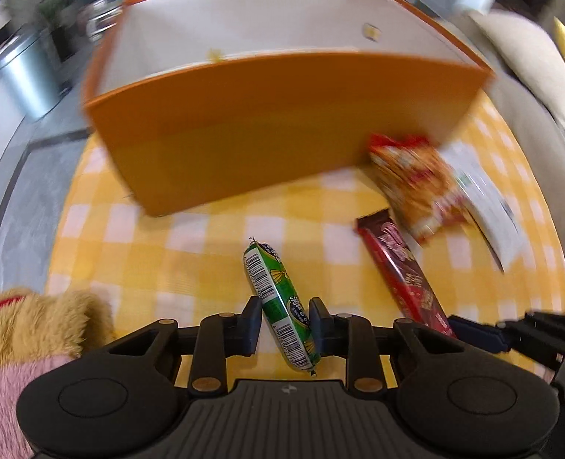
depth order pixel 452,244 vs pixel 329,5 - farther:
Pixel 329,5
nearer to lens (pixel 462,138 / pixel 430,187):
Pixel 430,187
pixel 247,193 camera depth:
21.1 cm
pixel 279,22 behind pixel 524,267 (depth):
6.4 cm
pixel 279,22 to pixel 247,193 dist:
23.3 cm
